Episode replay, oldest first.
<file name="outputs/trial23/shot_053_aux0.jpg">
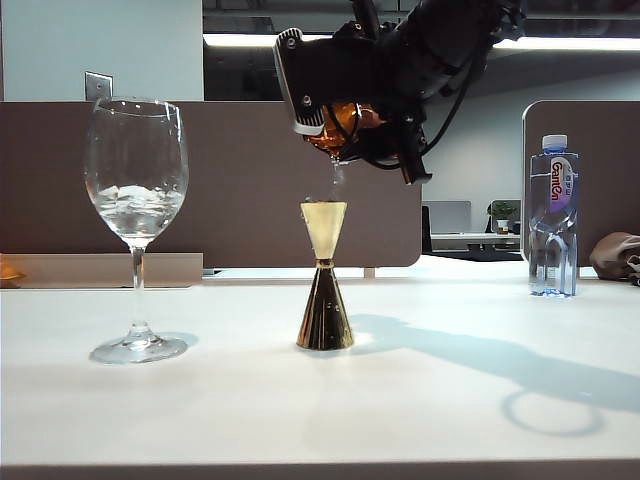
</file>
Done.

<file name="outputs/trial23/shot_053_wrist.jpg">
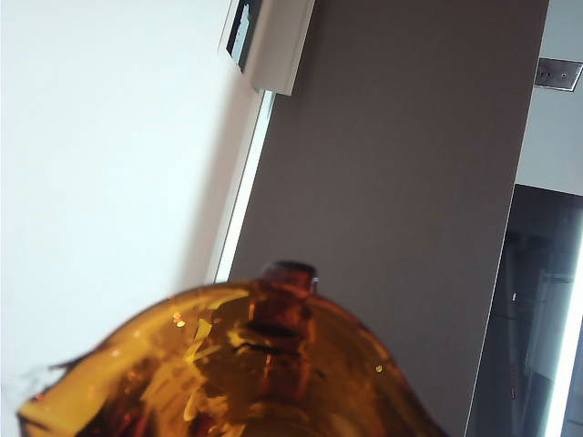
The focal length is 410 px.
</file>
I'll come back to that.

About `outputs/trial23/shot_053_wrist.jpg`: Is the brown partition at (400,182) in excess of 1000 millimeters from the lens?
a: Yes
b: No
b

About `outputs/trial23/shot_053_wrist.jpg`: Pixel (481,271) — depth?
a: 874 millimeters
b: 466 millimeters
b

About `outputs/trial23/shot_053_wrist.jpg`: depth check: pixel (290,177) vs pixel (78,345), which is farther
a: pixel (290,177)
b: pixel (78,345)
a

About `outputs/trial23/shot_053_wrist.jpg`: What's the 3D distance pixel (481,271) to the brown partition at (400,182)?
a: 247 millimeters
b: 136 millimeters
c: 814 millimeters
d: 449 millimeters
b

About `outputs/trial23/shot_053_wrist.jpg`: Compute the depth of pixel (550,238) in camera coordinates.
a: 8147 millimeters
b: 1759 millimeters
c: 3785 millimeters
c

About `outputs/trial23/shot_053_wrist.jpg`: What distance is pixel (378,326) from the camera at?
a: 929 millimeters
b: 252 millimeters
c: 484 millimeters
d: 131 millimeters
c

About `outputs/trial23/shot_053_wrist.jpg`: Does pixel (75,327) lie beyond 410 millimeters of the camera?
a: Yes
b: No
b

